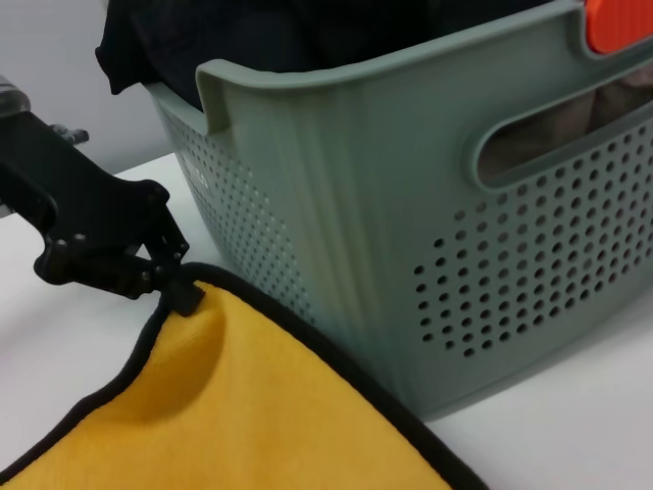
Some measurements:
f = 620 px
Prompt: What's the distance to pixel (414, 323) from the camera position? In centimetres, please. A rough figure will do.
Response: Approximately 29 cm.

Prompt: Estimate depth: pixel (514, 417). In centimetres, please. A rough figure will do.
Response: It's about 33 cm away.

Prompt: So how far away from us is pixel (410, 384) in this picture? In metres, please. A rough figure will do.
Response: 0.32 m.

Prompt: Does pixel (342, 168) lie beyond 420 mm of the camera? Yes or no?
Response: no

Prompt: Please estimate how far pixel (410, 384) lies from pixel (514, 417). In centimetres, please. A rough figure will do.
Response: The distance is about 6 cm.

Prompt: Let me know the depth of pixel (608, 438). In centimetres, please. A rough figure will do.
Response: About 30 cm.

